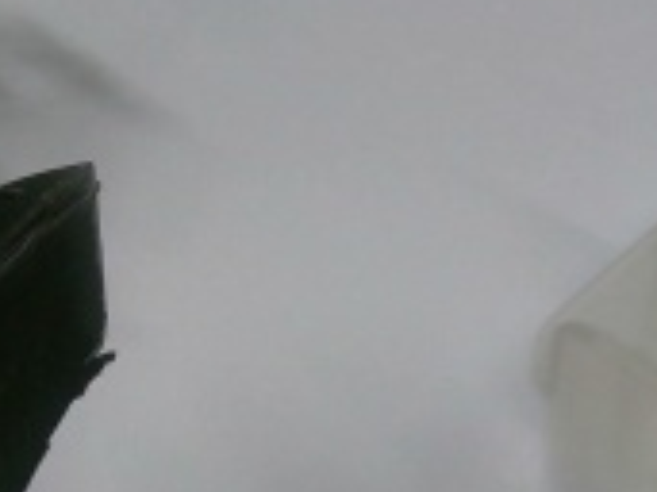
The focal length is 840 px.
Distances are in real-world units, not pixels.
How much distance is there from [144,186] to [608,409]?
0.241m

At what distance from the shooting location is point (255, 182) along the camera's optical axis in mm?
353

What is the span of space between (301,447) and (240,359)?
0.137 ft

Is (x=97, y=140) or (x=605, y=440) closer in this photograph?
(x=605, y=440)

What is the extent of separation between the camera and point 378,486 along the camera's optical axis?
24.6 centimetres

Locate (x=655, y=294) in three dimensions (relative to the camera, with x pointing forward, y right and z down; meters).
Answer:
(0.229, 0.090, 0.013)

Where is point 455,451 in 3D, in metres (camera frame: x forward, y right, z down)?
(0.250, 0.037, 0.060)

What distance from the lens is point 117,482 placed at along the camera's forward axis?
25.8cm

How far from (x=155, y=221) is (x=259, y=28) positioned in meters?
0.155

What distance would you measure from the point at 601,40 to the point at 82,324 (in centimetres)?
36.4

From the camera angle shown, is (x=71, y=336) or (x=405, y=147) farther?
(x=405, y=147)

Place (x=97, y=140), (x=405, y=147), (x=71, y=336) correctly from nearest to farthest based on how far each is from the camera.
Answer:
(x=71, y=336)
(x=405, y=147)
(x=97, y=140)

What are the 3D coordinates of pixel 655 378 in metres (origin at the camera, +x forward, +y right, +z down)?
(0.153, 0.059, 0.024)

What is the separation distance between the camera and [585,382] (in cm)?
17.1

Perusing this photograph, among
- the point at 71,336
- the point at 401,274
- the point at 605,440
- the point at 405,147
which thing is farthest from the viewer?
the point at 405,147

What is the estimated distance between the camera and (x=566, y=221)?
31.2 cm

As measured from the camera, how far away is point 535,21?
16.45 inches

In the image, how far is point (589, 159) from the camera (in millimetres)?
335

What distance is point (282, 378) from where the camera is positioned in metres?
0.278

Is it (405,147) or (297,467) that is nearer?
(297,467)

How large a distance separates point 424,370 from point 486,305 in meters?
0.034

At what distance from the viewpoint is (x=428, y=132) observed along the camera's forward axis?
362 millimetres

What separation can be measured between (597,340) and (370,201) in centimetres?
18.3
